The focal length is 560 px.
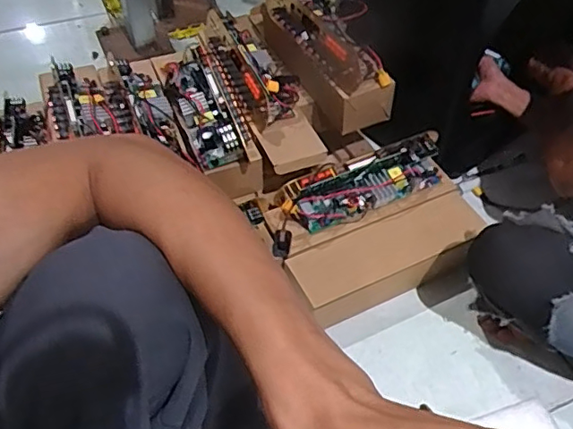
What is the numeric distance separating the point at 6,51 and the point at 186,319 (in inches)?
44.20

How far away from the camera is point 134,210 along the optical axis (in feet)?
1.010

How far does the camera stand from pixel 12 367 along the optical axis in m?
0.270

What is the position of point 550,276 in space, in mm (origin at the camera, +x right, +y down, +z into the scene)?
(328, 77, 699)

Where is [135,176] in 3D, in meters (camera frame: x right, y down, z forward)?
(-0.087, -0.022, 0.322)

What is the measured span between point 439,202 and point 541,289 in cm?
22.2

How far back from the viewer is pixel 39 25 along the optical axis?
4.012ft

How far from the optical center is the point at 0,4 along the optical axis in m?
1.291

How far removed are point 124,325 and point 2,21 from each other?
1203 millimetres

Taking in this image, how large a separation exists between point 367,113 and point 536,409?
21.85 inches

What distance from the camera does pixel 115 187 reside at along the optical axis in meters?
0.317

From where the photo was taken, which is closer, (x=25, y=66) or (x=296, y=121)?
(x=296, y=121)

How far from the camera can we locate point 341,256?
2.664ft

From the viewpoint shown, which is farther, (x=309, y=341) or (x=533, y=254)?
(x=533, y=254)

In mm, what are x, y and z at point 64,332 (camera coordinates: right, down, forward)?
(-105, 55, 264)

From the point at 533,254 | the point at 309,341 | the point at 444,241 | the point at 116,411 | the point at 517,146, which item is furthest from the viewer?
the point at 517,146

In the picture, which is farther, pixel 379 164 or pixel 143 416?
pixel 379 164

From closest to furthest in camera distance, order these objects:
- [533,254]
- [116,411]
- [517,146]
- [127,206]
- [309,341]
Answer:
1. [309,341]
2. [116,411]
3. [127,206]
4. [533,254]
5. [517,146]

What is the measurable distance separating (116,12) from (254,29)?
38.7 centimetres

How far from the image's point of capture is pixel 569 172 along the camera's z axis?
0.759 metres

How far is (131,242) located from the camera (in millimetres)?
299

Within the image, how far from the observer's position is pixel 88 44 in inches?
47.63

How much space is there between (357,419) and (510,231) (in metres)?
0.589
